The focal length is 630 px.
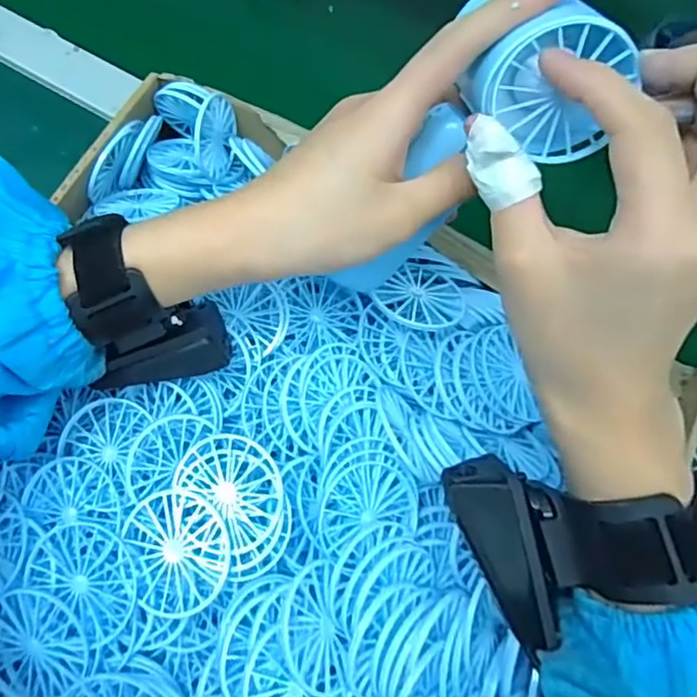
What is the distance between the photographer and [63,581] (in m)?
0.287

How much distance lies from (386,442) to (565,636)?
0.327 ft

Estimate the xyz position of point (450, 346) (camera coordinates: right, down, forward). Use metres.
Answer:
(0.049, -0.006, 0.359)

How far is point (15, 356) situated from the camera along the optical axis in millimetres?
235

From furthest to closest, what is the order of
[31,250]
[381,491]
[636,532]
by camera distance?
[381,491] > [636,532] > [31,250]

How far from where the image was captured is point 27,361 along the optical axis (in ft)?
0.788

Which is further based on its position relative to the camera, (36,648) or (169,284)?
(36,648)

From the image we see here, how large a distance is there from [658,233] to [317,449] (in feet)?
0.583

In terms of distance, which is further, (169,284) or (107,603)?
(107,603)

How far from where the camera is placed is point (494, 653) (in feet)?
1.089

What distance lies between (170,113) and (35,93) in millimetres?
131

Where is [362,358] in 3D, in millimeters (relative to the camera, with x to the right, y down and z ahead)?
(3, 1, 348)

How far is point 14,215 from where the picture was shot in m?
0.241

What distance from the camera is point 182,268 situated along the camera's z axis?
0.250m

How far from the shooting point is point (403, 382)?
1.150 ft

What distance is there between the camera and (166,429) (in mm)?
307

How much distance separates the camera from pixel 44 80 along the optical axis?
417 millimetres

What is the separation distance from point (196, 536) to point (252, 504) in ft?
0.095

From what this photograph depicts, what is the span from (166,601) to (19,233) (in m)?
0.175

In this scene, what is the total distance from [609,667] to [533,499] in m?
0.058

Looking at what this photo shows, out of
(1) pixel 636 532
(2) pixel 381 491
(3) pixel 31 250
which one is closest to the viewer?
(3) pixel 31 250

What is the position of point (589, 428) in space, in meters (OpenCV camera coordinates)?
(0.084, 0.025, 0.268)
